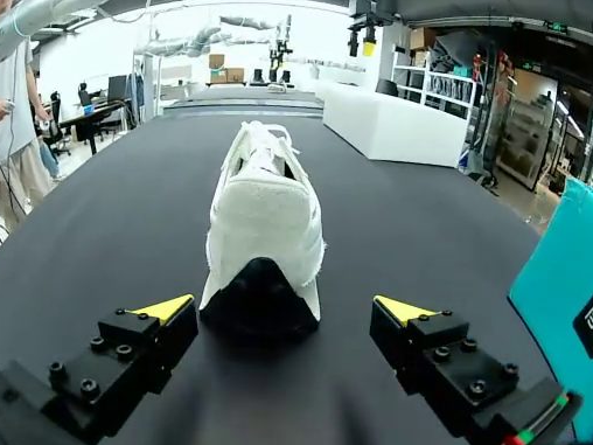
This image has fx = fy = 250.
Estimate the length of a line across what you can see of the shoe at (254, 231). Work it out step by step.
Physical size ≈ 6.7 cm
Endpoints: (209, 227), (323, 239)
Size in pixels = sqrt((323 - 209)^2 + (239 - 227)^2) = 115 px
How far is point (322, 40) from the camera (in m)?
3.766
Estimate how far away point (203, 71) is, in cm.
376.6
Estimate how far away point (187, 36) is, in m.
1.410
